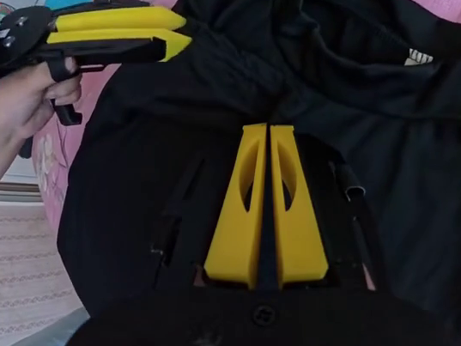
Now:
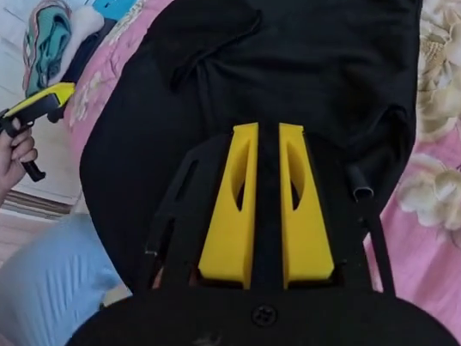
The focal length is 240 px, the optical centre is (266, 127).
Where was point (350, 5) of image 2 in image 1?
[421, 269]
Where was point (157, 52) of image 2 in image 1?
[102, 184]
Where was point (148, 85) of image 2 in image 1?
[104, 233]
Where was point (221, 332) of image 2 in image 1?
on the gripper
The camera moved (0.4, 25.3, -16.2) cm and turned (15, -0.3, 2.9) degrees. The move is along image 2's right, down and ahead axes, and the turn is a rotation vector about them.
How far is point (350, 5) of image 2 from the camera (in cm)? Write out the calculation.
Match in image 1: (421, 269)
Lens distortion: too large to triangulate
Depth by eye ≈ 25.1 cm
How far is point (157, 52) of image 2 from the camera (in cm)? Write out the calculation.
Match in image 1: (102, 184)
Lens distortion: too large to triangulate
Depth by eye ≈ 36.5 cm
